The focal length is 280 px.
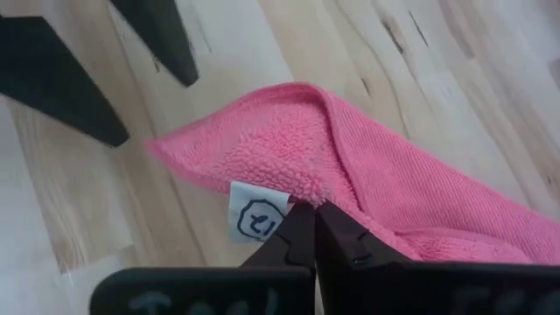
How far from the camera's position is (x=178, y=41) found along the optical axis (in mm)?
110

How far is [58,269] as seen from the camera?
6.43 inches

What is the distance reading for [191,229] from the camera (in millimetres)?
172

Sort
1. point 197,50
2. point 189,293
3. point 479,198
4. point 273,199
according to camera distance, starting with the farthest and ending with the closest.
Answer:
point 197,50
point 479,198
point 273,199
point 189,293

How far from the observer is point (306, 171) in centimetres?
12.6

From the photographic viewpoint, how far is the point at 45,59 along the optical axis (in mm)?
122

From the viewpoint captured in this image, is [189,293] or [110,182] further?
[110,182]

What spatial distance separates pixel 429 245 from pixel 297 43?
0.501 feet

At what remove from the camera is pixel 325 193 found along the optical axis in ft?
0.396

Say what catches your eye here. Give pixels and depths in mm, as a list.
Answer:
- pink towel (367, 183): 166 mm

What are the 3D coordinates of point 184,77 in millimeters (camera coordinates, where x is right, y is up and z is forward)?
(-38, 32, 110)

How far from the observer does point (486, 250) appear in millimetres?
160

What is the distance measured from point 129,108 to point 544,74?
0.292 metres

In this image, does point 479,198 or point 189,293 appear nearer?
point 189,293

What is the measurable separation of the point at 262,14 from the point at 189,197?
0.135 meters

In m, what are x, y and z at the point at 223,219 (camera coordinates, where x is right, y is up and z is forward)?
(-0.036, -0.037, 0.174)

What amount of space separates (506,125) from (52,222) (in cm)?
30.2

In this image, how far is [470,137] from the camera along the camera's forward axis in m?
0.193
